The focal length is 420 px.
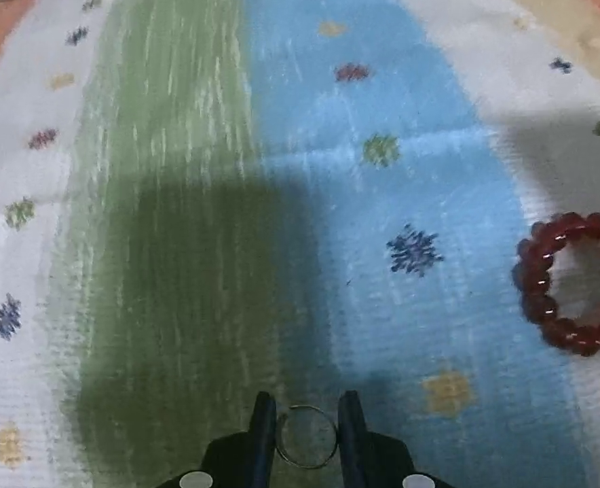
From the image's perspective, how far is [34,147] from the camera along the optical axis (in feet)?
0.70

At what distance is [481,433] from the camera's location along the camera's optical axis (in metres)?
0.13

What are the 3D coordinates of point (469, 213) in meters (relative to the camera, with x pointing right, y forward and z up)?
(0.075, 0.177, 0.015)

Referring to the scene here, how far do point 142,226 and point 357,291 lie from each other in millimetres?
100

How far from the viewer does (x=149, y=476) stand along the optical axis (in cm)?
12.8

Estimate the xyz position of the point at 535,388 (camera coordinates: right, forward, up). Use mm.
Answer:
(94, 140, -54)

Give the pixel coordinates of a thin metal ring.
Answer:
(305, 435)

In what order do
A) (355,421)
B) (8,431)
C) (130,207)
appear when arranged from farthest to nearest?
(130,207)
(8,431)
(355,421)

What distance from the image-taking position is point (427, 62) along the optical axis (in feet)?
0.74

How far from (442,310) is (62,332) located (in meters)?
0.16

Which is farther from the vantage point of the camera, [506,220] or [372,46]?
[372,46]

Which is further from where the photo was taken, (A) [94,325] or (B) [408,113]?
(B) [408,113]

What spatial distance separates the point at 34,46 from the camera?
277 millimetres

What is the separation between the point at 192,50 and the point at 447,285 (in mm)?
210

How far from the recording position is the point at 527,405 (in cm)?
13.7

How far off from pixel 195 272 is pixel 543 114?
206 millimetres

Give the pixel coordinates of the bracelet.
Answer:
(580, 281)

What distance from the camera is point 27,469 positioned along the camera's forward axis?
0.418 feet

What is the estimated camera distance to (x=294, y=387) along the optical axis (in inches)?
5.76
